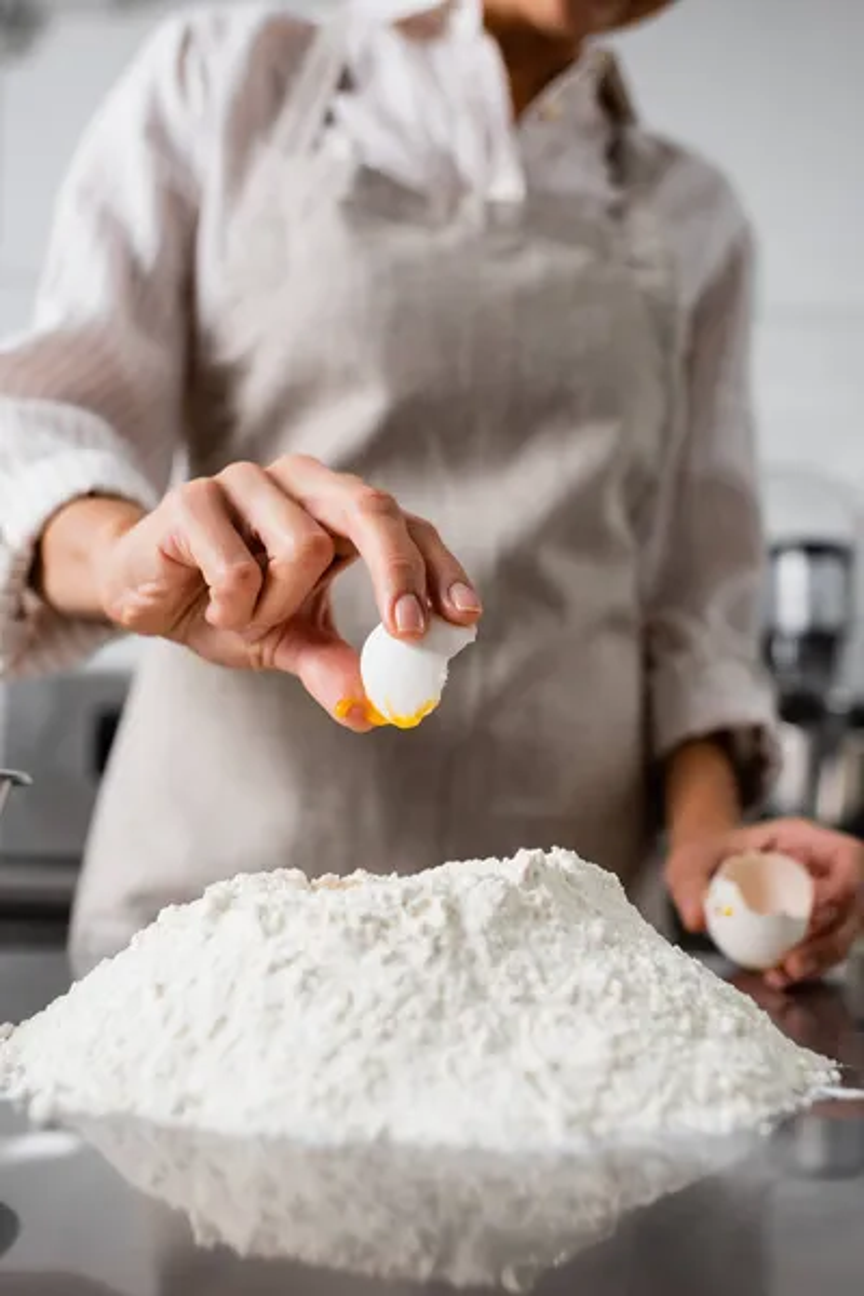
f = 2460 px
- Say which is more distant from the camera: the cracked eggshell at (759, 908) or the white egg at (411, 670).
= cracked eggshell
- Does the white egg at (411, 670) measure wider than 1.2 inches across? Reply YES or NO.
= YES.
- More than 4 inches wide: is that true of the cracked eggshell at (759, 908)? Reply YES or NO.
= NO.
